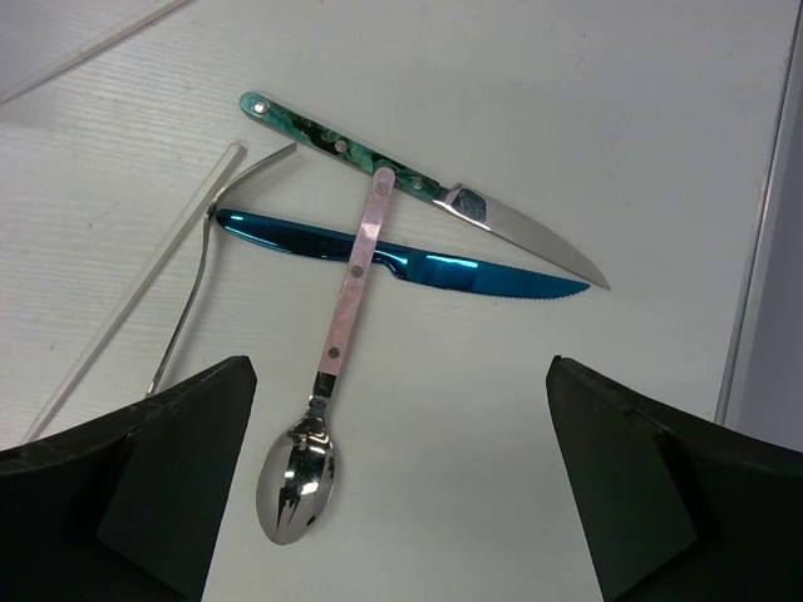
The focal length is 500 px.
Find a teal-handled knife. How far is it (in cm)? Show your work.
Location: (467, 203)
Edge pixels: (243, 96), (595, 266)
Apparent size = sqrt((595 - 243)**2 + (266 - 96)**2) = 391 px
Physical size ~ 22.1 cm
Depth = focal length * physical size / apparent size = 500 * 22.1 / 391 = 28.3 cm
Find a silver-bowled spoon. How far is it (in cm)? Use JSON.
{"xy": [296, 479], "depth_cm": 26.5}
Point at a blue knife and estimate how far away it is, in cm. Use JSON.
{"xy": [439, 270], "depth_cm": 28.2}
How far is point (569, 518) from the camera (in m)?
0.309
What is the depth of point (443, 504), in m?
0.298
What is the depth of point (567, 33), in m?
0.282
